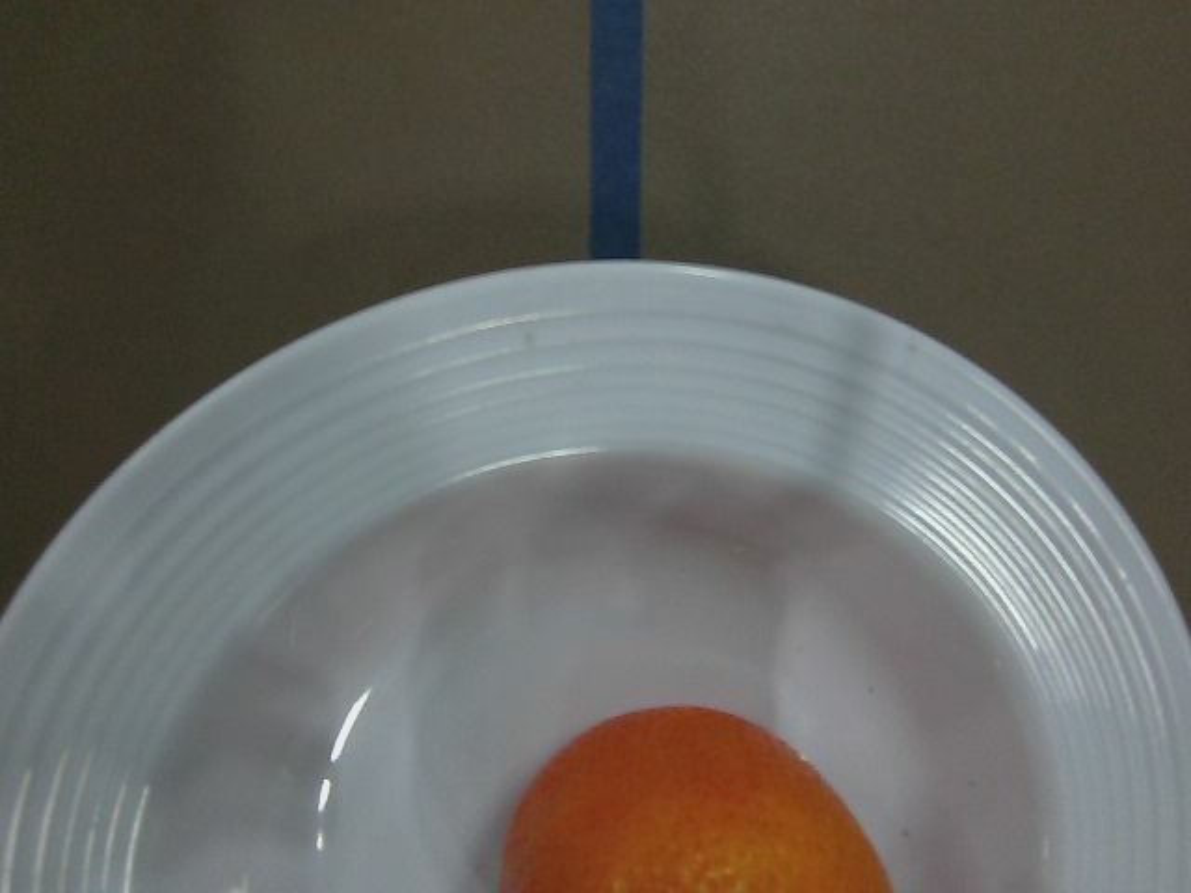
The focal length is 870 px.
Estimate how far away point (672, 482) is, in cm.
14.6
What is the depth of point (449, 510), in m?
0.142
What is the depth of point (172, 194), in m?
0.157
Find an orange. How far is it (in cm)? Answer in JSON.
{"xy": [667, 799], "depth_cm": 13.4}
